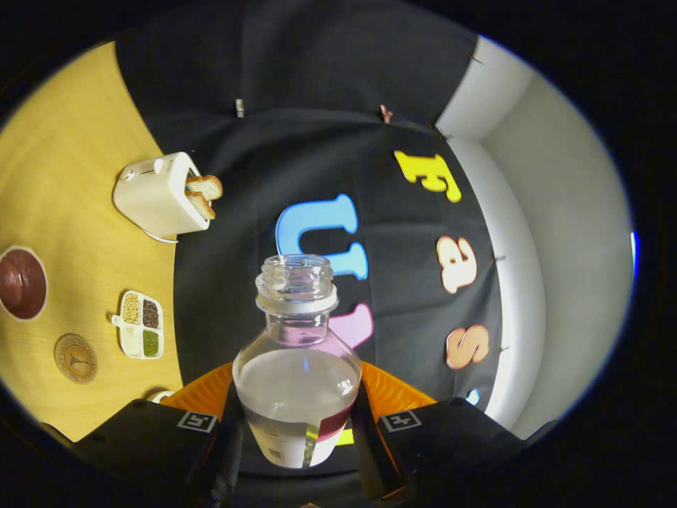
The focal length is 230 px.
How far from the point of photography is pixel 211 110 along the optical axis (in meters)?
0.742

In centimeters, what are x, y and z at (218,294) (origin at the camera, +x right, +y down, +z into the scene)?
(-36.1, 14.1, 62.2)

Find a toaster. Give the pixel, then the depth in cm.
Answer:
(154, 194), 31.0 cm

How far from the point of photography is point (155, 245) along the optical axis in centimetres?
47.5

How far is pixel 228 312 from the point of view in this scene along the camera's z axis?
0.615m

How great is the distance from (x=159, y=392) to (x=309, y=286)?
519 mm

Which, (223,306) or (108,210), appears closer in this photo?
(108,210)

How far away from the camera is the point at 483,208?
1055mm

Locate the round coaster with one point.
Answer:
(75,358)

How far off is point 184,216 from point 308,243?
41.4 centimetres

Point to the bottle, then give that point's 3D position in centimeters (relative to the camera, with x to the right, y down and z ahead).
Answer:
(297, 353), at (-1.5, 4.6, 8.4)

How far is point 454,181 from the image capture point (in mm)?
1050

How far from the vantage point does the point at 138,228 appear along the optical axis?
393 millimetres

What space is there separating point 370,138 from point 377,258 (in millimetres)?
673

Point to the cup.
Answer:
(20, 282)

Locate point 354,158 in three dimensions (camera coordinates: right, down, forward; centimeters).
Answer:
(8.1, -46.4, 90.7)

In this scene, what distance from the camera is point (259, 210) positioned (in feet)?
2.405

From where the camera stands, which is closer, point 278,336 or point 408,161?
point 278,336

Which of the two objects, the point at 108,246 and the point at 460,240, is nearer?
the point at 108,246

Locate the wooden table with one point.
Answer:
(56, 183)

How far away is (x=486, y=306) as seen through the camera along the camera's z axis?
88.8 cm

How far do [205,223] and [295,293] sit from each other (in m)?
0.501
